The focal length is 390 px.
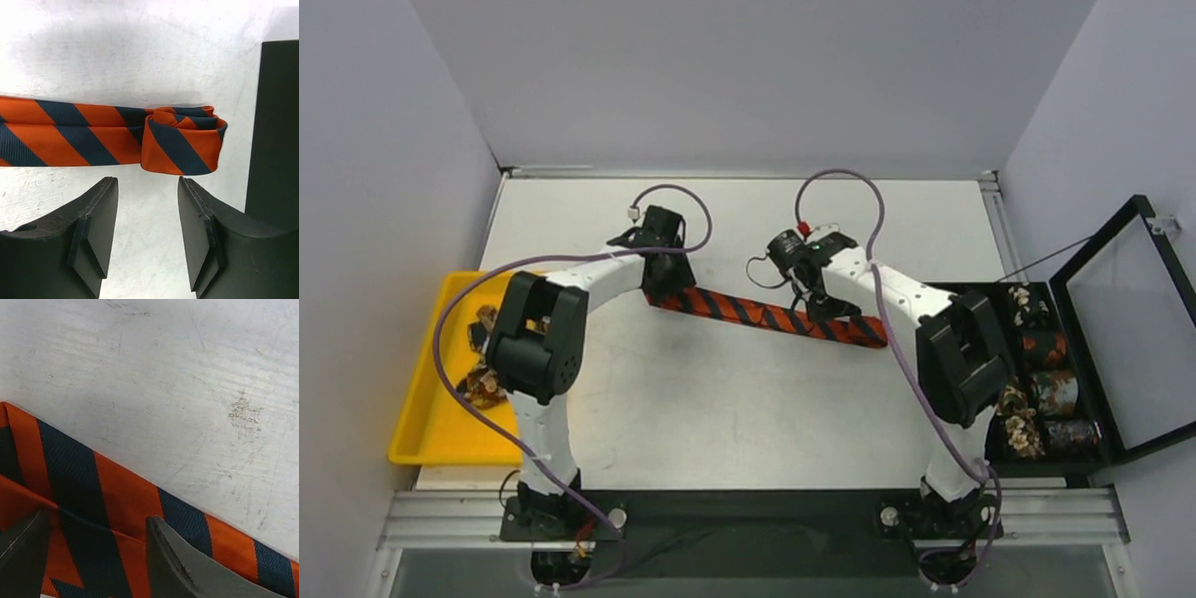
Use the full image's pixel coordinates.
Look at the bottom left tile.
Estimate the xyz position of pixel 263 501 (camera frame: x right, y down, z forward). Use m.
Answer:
(0.053, 0.025, 0.187)

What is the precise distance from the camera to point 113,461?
15.6 cm

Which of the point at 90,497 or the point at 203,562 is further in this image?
the point at 90,497

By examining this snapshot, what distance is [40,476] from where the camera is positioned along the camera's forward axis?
0.147 m

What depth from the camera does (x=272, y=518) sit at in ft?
0.629

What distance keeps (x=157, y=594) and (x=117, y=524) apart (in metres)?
0.055

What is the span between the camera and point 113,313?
14.1cm

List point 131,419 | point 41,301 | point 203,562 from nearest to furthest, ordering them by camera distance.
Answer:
point 203,562 → point 41,301 → point 131,419

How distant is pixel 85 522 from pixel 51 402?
0.168 ft

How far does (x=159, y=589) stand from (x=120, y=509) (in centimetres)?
5.8

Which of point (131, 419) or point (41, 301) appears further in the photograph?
point (131, 419)

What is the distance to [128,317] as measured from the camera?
5.61 inches

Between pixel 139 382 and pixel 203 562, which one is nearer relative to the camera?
pixel 203 562

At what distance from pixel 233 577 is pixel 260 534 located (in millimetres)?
113

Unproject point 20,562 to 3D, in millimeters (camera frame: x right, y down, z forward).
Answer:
(-36, 32, 104)

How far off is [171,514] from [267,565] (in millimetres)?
62

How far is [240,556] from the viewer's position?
189 millimetres

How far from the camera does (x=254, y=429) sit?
17.4 cm

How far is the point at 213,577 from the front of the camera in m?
0.085

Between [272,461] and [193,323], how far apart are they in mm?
72

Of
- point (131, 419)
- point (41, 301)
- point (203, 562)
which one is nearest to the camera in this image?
point (203, 562)

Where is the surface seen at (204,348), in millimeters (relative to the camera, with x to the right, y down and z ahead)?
(21, -38, 156)

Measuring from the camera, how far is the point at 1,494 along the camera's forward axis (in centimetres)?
14.2
